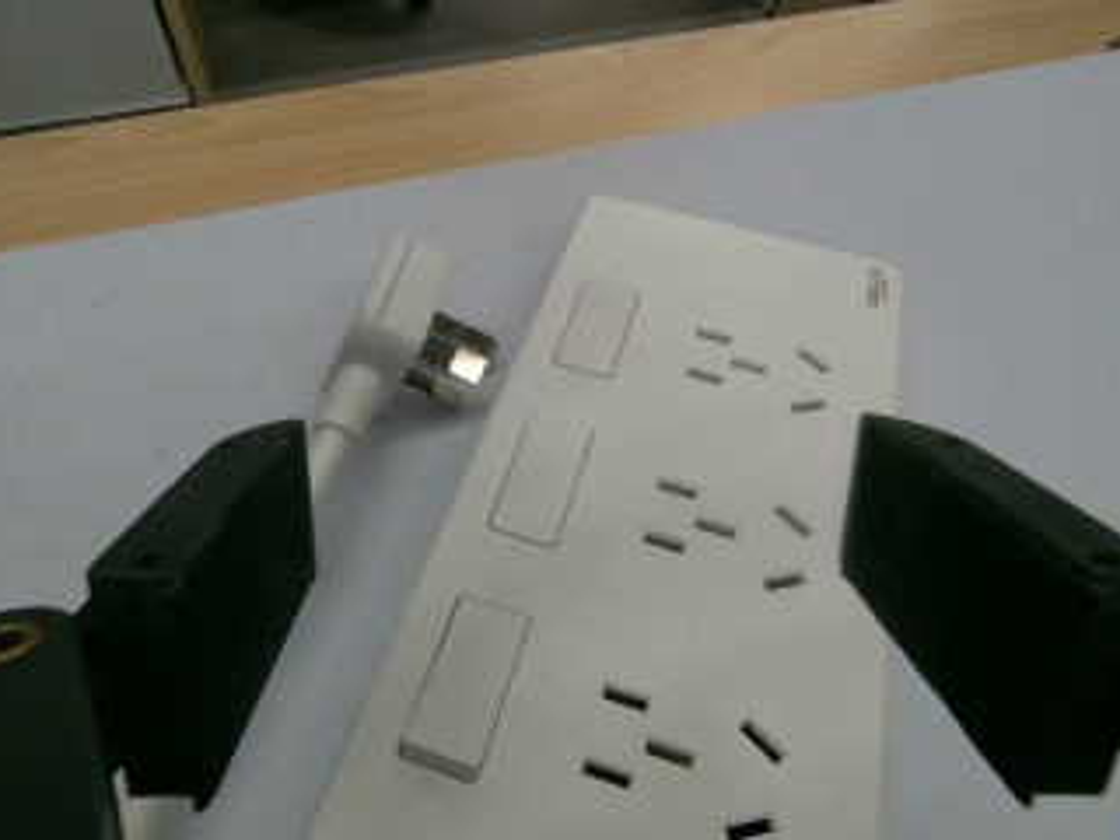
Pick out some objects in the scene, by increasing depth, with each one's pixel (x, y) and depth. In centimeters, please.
white power strip: [631, 614]; 13.9 cm
white power plug: [397, 327]; 17.0 cm

